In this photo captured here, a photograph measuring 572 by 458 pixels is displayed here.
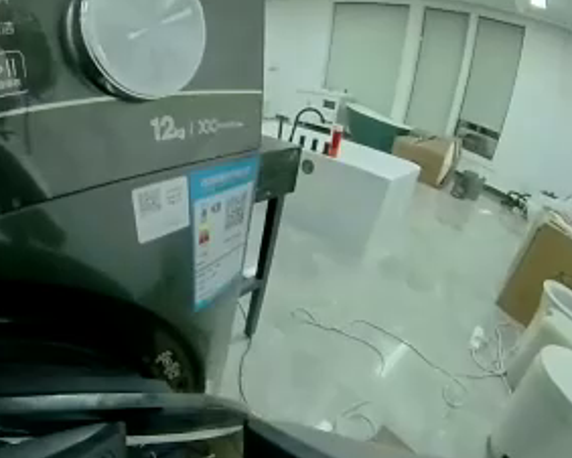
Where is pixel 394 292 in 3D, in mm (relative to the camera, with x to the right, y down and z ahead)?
(722, 400, 2058)

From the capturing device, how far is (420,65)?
5725mm

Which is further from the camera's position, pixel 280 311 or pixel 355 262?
pixel 355 262

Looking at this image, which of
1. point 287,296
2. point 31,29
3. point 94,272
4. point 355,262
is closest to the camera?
point 31,29

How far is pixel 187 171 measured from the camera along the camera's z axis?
0.19 m

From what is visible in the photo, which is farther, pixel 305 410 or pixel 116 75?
pixel 305 410

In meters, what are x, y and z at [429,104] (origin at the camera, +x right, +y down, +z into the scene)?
(2.751, -2.340, 5.874)

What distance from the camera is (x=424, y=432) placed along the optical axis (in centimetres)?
118.9

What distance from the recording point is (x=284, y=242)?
2.33 meters

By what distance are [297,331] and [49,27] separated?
5.217 feet

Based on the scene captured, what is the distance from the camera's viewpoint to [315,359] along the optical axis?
1.42 metres

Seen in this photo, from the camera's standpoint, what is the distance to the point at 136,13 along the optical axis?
0.395ft

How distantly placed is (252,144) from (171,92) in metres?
0.09

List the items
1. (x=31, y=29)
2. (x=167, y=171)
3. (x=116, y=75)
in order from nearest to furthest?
(x=31, y=29) → (x=116, y=75) → (x=167, y=171)

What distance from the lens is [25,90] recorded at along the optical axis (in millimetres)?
96

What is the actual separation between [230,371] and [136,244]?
123.9cm

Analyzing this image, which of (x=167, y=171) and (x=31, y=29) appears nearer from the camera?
(x=31, y=29)

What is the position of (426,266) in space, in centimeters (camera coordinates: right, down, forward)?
(112.0, 26.9, 248.1)

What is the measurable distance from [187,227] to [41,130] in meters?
0.12

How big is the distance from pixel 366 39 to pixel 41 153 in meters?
7.19

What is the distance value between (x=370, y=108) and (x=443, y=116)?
4.577ft

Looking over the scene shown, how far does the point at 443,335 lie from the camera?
70.48 inches

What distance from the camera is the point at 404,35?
5618 mm
